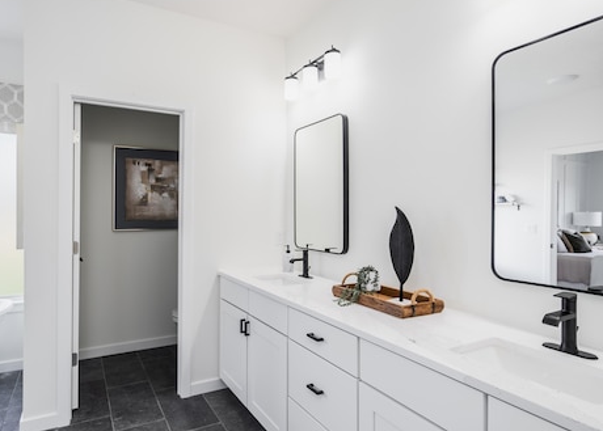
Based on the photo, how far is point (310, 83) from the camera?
277 cm

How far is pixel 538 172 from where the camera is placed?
4.94 ft

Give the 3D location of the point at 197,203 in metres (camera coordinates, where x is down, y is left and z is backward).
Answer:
(-0.08, 0.74, -2.90)

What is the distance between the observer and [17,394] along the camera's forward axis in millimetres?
2875

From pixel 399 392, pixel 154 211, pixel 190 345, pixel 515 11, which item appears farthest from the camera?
pixel 154 211

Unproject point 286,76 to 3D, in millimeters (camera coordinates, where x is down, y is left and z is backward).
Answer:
(-1105, 121, -3257)

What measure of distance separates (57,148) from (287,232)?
1657mm

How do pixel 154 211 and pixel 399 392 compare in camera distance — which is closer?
pixel 399 392

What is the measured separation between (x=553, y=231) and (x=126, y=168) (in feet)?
11.1

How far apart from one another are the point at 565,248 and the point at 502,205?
279mm

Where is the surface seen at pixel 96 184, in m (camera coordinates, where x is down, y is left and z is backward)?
(-0.28, 1.82, -3.62)

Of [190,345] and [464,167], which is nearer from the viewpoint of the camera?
[464,167]

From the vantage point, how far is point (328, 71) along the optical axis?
258 centimetres

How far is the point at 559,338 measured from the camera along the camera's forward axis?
1454mm

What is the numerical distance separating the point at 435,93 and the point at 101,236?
3053 millimetres

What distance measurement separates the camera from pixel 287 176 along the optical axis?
3.24 m

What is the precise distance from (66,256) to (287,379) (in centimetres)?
155

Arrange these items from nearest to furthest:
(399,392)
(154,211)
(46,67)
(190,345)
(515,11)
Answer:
(399,392) < (515,11) < (46,67) < (190,345) < (154,211)

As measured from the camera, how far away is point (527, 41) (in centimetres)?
157

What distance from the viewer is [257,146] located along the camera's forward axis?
314 cm

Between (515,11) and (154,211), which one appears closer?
(515,11)

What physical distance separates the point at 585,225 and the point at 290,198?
6.95ft

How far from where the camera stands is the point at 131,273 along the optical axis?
376 cm
